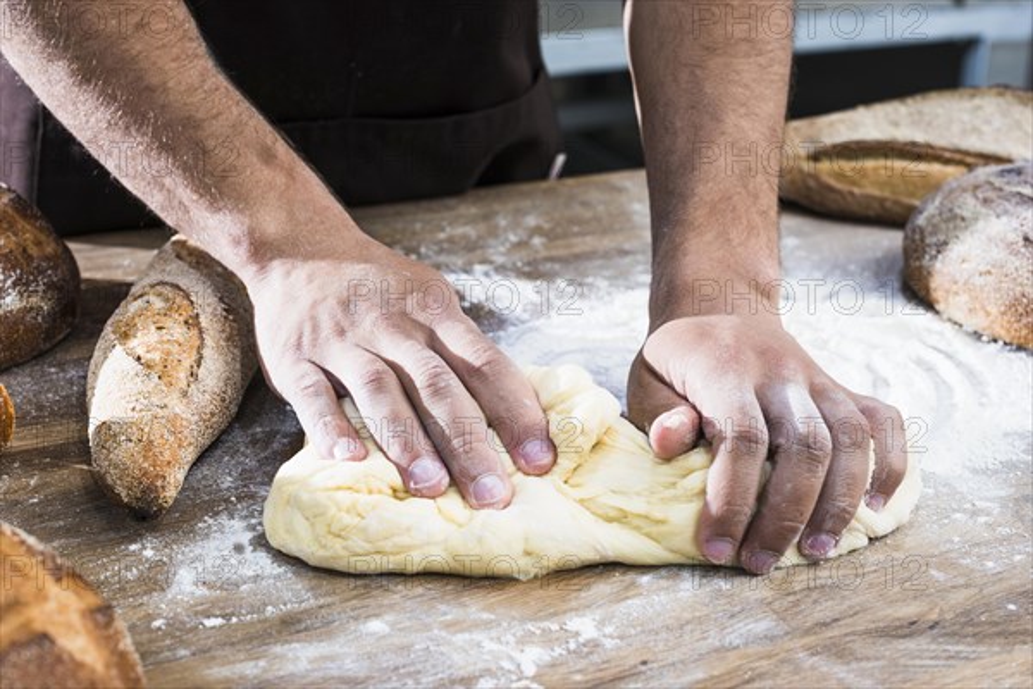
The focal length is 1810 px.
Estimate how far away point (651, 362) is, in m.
1.03
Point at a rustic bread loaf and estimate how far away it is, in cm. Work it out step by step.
Location: (169, 376)
Edge pixels: (124, 503), (207, 255)
Apparent size = sqrt((207 - 124)^2 + (503 - 255)^2) = 262 px
Actual size: about 15.0 cm
Depth = focal length * actual size / apparent size = 1810 * 15.0 / 262 = 103.6 cm
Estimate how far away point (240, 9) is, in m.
1.26
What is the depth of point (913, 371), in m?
1.15
